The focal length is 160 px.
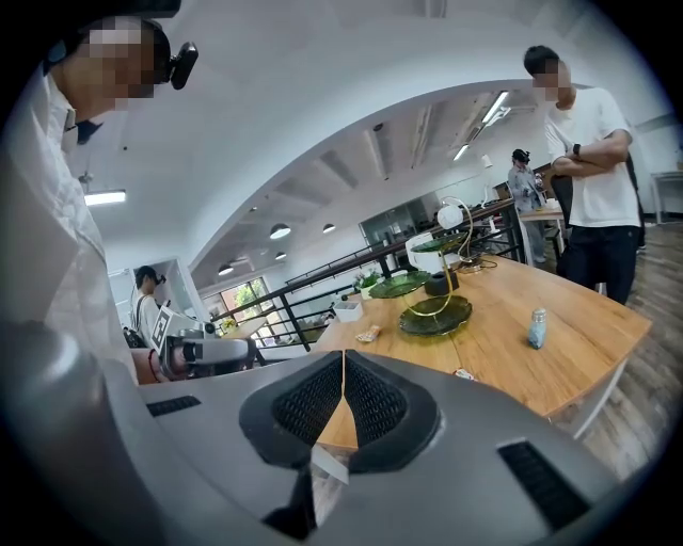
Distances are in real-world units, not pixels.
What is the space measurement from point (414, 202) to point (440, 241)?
6417 millimetres

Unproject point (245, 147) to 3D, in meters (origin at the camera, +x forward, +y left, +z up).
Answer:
(1.552, 1.220, 1.577)

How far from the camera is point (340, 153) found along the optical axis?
3.710 metres

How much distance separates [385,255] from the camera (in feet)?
4.637

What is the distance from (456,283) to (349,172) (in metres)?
5.286

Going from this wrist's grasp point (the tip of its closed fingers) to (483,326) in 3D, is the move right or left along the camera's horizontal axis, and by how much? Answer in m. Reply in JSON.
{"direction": "right", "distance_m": 0.401}

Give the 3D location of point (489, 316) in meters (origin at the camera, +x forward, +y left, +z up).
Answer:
(0.374, -0.437, -0.131)

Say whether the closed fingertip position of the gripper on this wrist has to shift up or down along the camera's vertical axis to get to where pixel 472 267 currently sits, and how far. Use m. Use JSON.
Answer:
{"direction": "up", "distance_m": 0.080}

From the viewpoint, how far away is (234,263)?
5261 millimetres

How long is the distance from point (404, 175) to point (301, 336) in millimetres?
6469

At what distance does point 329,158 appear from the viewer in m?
3.776

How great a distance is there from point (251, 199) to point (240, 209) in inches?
9.00

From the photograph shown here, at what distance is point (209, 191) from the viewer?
192.7 cm

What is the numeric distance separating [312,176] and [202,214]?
10.387ft

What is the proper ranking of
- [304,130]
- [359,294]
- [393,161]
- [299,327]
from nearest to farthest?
[359,294], [304,130], [299,327], [393,161]

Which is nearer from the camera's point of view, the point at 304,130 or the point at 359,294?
the point at 359,294

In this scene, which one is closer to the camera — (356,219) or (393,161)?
(393,161)

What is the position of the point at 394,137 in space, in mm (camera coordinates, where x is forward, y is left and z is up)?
(3454, -1377, 3622)

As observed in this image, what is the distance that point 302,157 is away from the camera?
1416 millimetres

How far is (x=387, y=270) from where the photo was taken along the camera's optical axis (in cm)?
144.1

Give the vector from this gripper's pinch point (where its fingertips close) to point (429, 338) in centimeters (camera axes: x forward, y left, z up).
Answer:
(32.5, -26.8, -14.7)

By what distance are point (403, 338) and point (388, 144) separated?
16.971 feet

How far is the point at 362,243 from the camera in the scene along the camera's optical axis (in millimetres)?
6244

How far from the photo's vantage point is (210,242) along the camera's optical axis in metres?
2.211

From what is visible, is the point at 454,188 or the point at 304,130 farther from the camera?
the point at 454,188

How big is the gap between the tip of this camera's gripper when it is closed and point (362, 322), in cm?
66.0

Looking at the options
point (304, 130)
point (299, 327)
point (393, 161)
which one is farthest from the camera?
point (393, 161)
